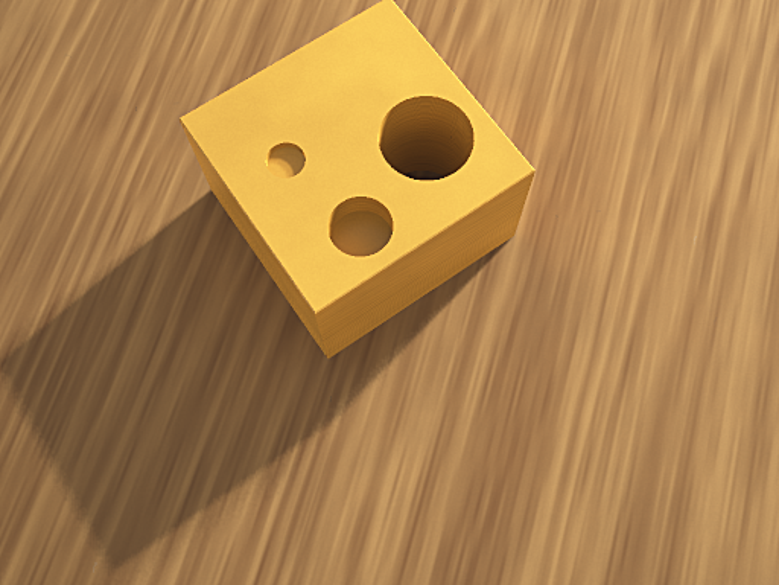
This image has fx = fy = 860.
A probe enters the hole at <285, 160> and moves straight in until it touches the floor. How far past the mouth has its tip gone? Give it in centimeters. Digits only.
0.4
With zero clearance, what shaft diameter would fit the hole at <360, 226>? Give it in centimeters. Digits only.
2.3
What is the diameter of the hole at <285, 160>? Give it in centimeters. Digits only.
1.4
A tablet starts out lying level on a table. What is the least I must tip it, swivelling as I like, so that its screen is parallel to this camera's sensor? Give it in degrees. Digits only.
19
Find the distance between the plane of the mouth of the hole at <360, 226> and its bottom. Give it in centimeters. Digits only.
1.2
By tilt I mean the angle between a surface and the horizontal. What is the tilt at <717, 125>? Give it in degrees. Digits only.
0
